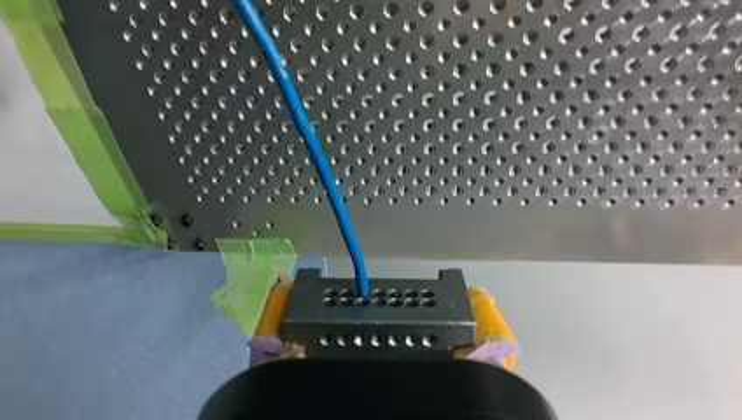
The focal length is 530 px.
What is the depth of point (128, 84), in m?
0.366
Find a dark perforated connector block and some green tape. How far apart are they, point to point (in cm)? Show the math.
Dark perforated connector block: at (413, 321), depth ≈ 11.1 cm
Green tape: at (261, 258), depth ≈ 48.3 cm
Offset across the image ≈ 11.2 cm
Depth offset = 48.3 − 11.1 = 37.2 cm
Distance = √(offset across the image² + depth offset²) = √(11.2² + 37.2²) = 38.8 cm
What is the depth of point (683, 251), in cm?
41.3
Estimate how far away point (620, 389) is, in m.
0.628
